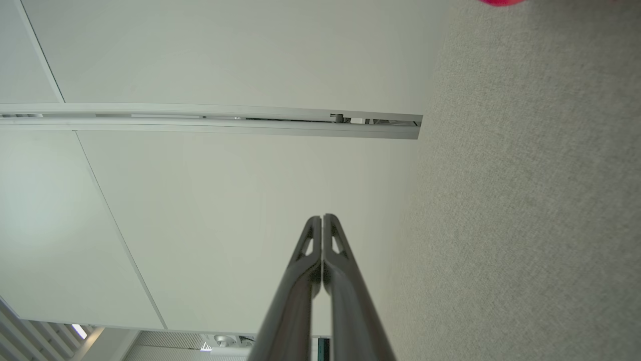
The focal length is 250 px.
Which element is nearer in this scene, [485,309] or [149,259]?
[485,309]

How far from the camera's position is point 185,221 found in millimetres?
696

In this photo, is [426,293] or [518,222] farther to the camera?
[426,293]

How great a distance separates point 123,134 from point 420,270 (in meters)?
0.715

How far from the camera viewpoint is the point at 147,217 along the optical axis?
2.287ft

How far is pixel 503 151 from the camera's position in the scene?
190mm

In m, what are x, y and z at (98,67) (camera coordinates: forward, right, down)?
(0.528, -0.492, -0.294)

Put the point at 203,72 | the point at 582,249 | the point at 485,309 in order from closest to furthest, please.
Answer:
the point at 582,249 < the point at 485,309 < the point at 203,72

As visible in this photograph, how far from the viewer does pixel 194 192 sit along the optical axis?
25.88 inches

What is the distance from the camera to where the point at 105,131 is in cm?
58.8

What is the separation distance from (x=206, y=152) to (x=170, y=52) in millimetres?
221

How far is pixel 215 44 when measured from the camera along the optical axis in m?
0.510

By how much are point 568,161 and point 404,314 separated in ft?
1.145

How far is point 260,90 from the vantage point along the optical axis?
1.823 ft

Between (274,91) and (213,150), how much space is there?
0.208 meters

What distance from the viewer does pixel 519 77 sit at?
17.9 cm

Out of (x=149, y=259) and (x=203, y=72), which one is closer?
(x=203, y=72)

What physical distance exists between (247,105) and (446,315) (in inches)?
21.72

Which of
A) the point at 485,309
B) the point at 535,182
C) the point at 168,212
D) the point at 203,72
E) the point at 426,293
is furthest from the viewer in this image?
the point at 168,212

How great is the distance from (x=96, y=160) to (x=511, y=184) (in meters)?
0.850

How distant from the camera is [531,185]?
6.43 inches

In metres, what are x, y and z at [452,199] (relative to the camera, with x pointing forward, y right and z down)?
(0.261, 0.141, -0.001)

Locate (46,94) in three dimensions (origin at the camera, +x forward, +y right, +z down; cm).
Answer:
(54.8, -64.6, -24.9)
